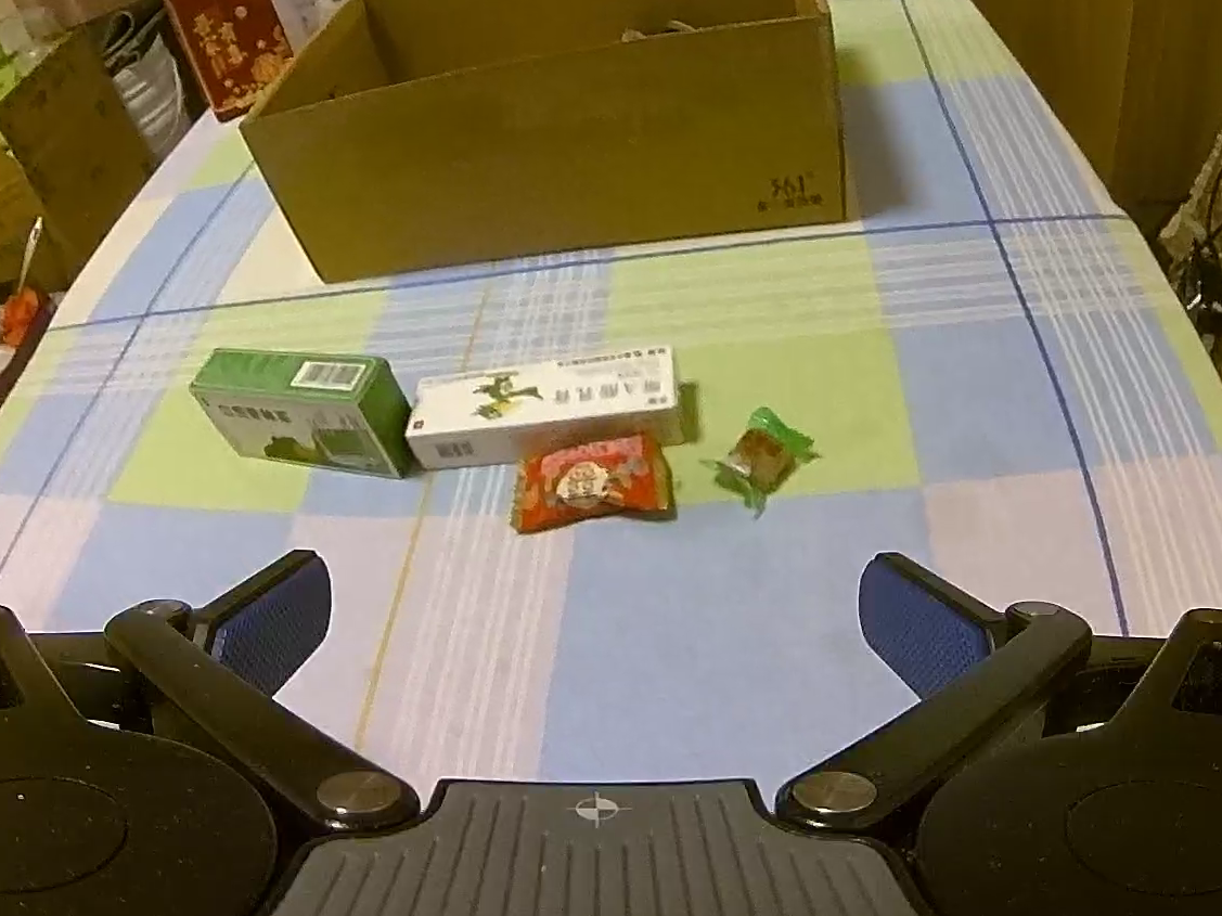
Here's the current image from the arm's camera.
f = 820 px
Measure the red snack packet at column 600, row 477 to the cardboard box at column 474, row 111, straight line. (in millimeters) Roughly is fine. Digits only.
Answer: 208
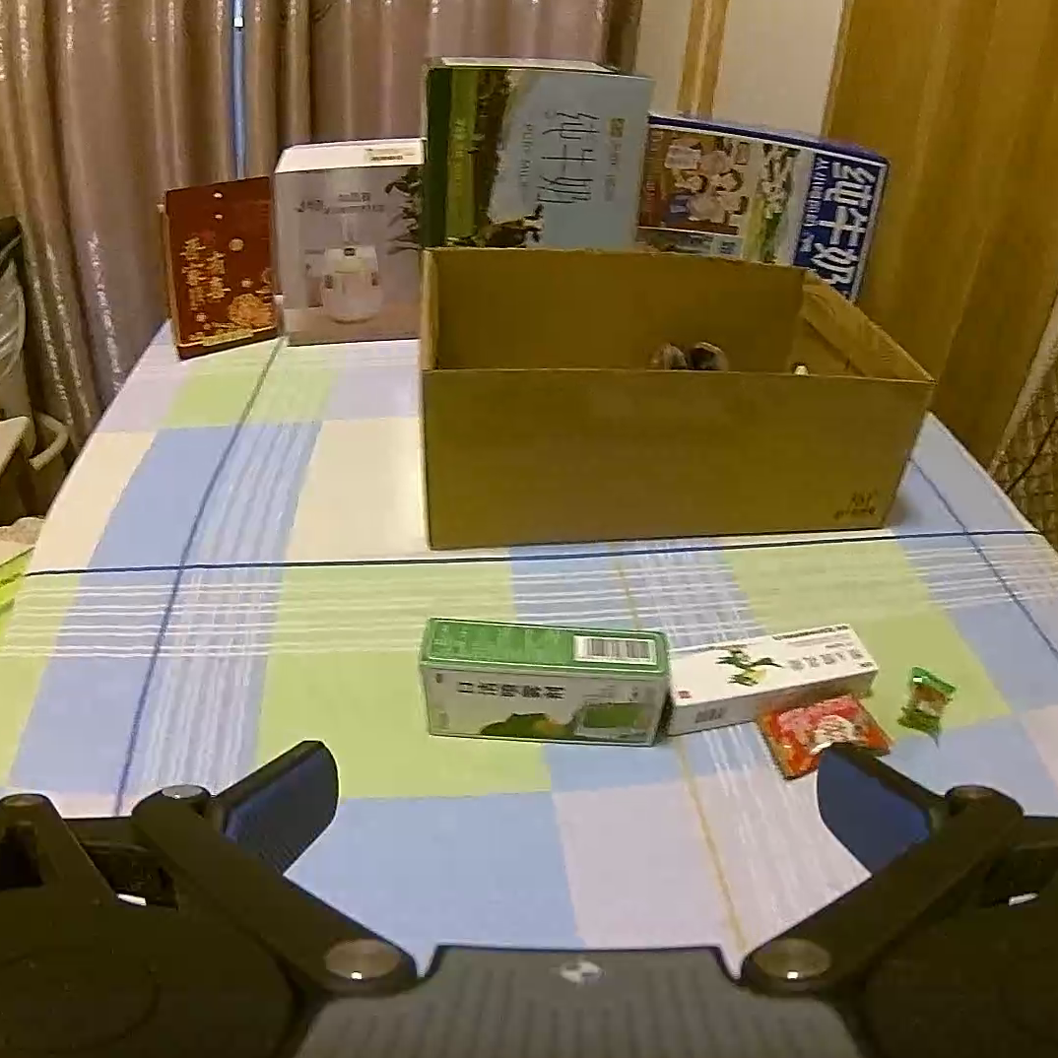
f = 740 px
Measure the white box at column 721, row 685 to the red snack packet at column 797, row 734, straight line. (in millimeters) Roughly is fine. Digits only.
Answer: 51
